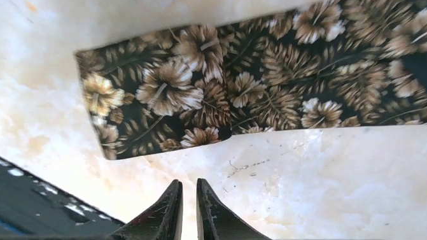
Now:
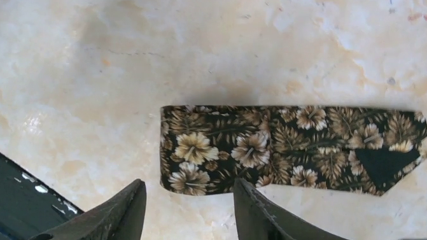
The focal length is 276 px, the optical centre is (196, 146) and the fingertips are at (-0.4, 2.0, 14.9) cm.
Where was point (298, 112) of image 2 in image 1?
[295, 18]
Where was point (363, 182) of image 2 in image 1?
[419, 107]
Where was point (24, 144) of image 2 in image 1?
out of view
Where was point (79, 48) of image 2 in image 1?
out of view
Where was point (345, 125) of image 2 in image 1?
[376, 21]
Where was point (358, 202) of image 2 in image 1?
[413, 136]
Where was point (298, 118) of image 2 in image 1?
[297, 29]
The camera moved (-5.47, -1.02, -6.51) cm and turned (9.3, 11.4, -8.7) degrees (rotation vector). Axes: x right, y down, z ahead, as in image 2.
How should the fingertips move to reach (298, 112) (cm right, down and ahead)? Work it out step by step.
Same point in image 1: (295, 18)
Lens distortion: small
With the camera's turn undone = (295, 18) rotated by (-9.3, -11.4, 8.7) degrees = (246, 85)
Parallax in x = 246 - 298 = -52 px
Pixels from centre = 246 - 196 = 50 px
Depth = (focal length * move right - pixels from centre * move ahead) / parallax = (276 * (-5.47) - 50 * (-6.51)) / (-52) = (-1509.72 - (-325.5)) / (-52) = -1184.22 / (-52) = 22.8 cm
Right of the camera = (x - centre x) * depth / focal length = (298 - 196) * 22.8 / 276 = 8.4 cm
Down from the camera = (y - centre y) * depth / focal length = (112 - 146) * 22.8 / 276 = -2.8 cm
From the fingertips = (right, down, depth) - fingertips = (8.4, -2.8, 22.8) - (-0.4, 2.0, 14.9) = (8.8, -4.8, 7.9) cm
Between the fingers? no
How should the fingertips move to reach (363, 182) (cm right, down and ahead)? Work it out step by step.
Same point in image 1: (419, 107)
Lens distortion: small
With the camera's turn undone = (419, 107) rotated by (-9.3, -11.4, 8.7) degrees = (340, 180)
Parallax in x = 340 - 363 = -23 px
Pixels from centre = 340 - 196 = 144 px
Depth = (focal length * move right - pixels from centre * move ahead) / parallax = (276 * (-5.47) - 144 * (-6.51)) / (-23) = (-1509.72 - (-937.44)) / (-23) = -572.28 / (-23) = 24.9 cm
Right of the camera = (x - centre x) * depth / focal length = (363 - 196) * 24.9 / 276 = 15.1 cm
Down from the camera = (y - centre y) * depth / focal length = (182 - 146) * 24.9 / 276 = 3.2 cm
From the fingertips = (right, down, depth) - fingertips = (15.1, 3.2, 24.9) - (-0.4, 2.0, 14.9) = (15.5, 1.2, 10.0) cm
Between the fingers? no
